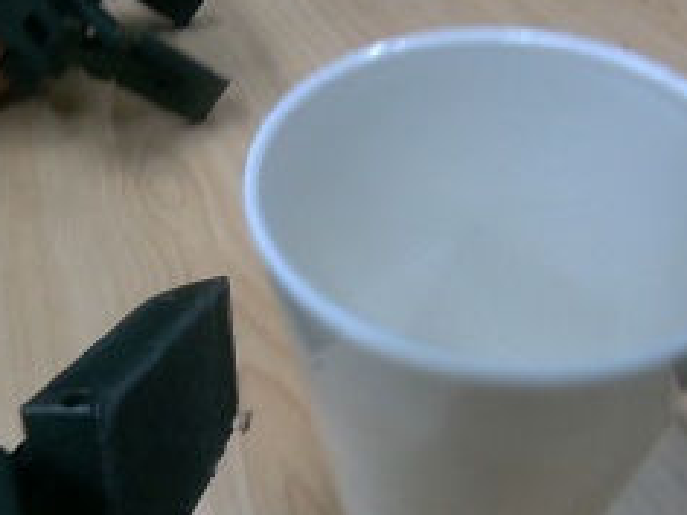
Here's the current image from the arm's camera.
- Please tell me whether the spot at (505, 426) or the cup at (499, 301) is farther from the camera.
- It would be the cup at (499, 301).
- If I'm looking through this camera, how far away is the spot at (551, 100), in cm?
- I'd estimate 11.9 centimetres.
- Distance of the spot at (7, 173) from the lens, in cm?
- Roughly 27.1 centimetres from the viewpoint.
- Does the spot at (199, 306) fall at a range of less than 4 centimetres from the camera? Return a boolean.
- False
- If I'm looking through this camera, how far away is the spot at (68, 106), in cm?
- That's 30.4 centimetres.
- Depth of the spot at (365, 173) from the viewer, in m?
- 0.122 metres.
